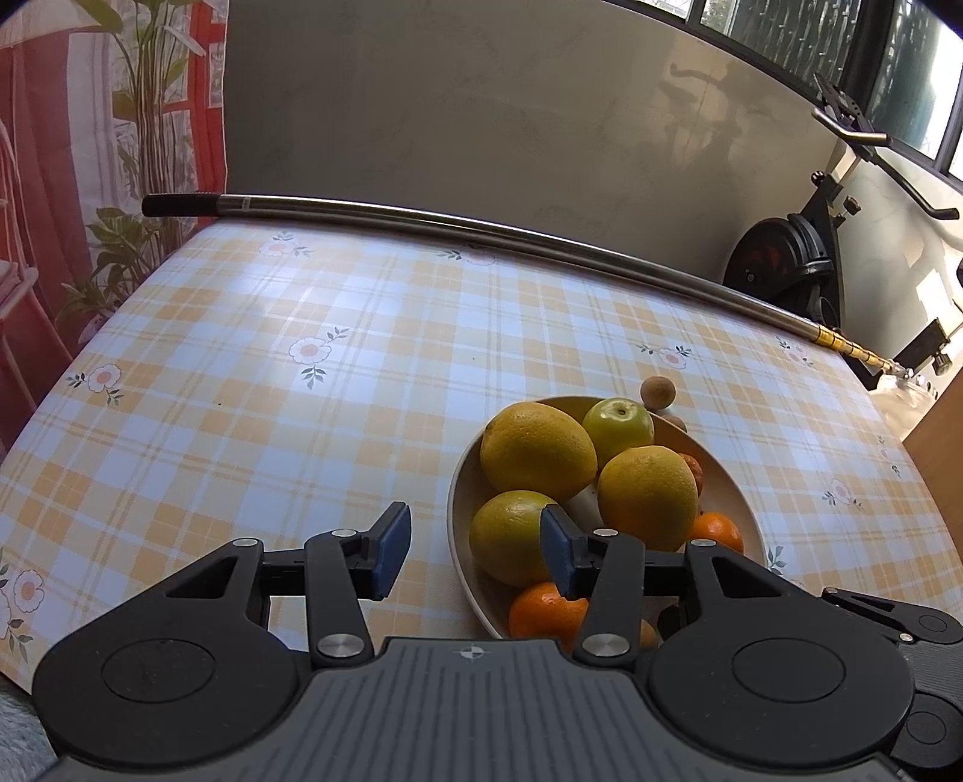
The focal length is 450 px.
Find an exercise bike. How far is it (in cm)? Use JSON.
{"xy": [787, 261], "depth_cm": 105.8}
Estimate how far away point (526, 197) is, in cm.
137.1
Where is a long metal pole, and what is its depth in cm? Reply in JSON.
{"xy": [168, 204], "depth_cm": 43.6}
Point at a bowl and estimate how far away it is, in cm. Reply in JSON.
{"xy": [489, 598], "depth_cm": 19.8}
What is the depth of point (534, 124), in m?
1.193
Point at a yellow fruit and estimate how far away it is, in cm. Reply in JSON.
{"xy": [533, 446], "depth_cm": 22.1}
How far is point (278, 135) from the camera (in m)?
1.201
